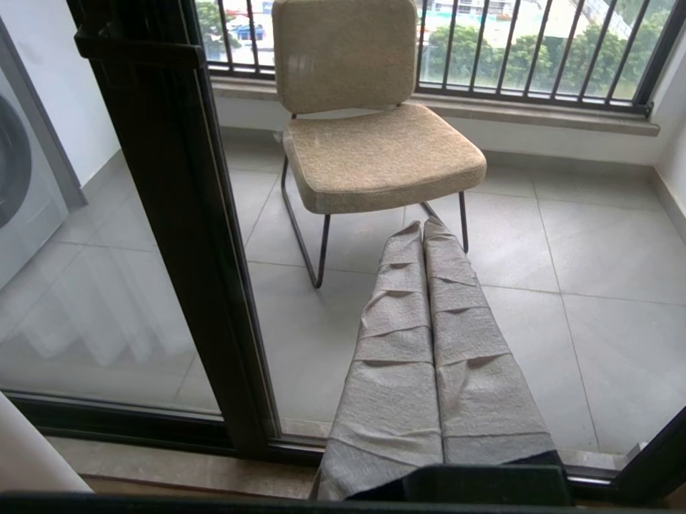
**Question:** the depth at the point at (217, 232)? No need to be exact.
**Answer:** 0.7 m

**Question:** Guess how far the point at (652, 193) is from the lens. No need to be exact.
**Answer:** 2.0 m

**Question:** Work out how far the point at (642, 129) is from the camera's viewpoint. No need to be exact.
**Answer:** 1.9 m

**Question:** What is the depth value of the point at (306, 353)? No need to be exact.
**Answer:** 1.4 m

**Question:** I need to know which of the point at (98, 462) and the point at (393, 152) is farther from the camera.
**Answer:** the point at (393, 152)

**Question:** What is the distance between the camera and the point at (654, 195)? No need to be exact.
**Answer:** 1.9 m

